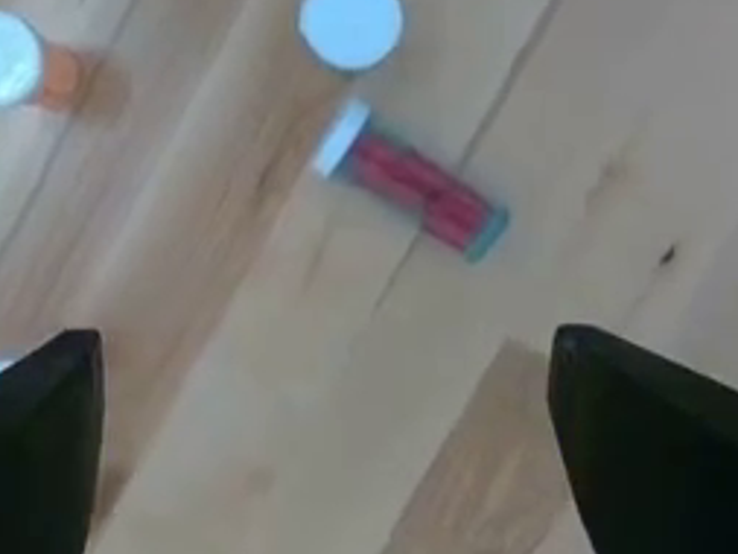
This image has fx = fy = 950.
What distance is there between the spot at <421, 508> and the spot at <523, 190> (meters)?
~0.114 m.
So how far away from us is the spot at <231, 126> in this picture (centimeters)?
~31.3 cm.
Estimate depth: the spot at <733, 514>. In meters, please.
~0.079 m.
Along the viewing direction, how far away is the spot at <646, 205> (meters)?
~0.328 m.
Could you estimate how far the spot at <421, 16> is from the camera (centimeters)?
~31.4 cm.
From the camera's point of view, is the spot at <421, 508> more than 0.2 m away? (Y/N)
Y.
